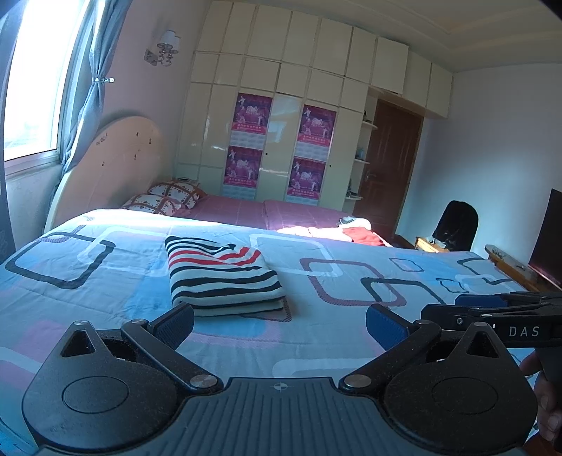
Who's closer to the camera, pixel column 459, row 255 or pixel column 353, row 260?
Answer: Pixel column 353, row 260
Pixel column 383, row 128 or pixel column 340, row 242: which one is farther away from the camera?
Answer: Pixel column 383, row 128
Pixel column 319, row 165 is how far from pixel column 353, row 260? Roughly is fine.
Answer: 2.4 m
Camera distance of pixel column 345, row 140? Roughly is fine.
Answer: 3.0 m
the camera and pixel column 319, row 165 more than 6 m apart? True or false?
Answer: False
Guess how far pixel column 357, row 69 is from the lens. Roughly is fine.
Answer: 2.6 m
